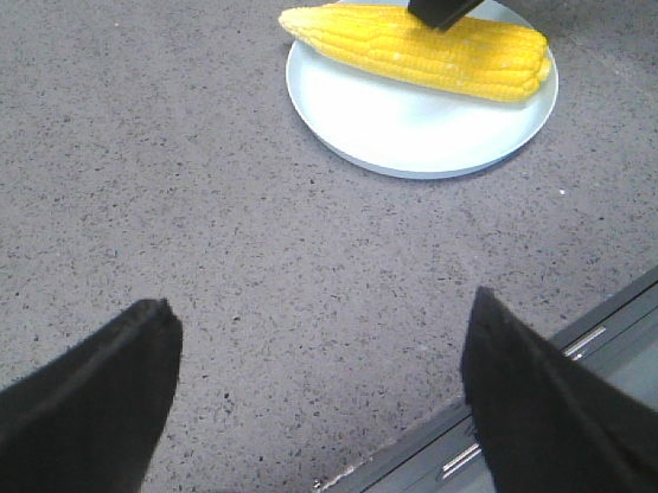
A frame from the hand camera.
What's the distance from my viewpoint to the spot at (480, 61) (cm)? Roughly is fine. 36 centimeters.
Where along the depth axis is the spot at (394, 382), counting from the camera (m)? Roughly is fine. That's 0.30 meters.
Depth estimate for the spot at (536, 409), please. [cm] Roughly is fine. About 9 centimeters from the camera.
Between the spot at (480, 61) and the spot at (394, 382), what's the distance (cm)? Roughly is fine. Looks like 21 centimeters.
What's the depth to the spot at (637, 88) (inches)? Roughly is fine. Close to 16 inches.
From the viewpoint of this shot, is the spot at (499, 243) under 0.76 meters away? Yes.
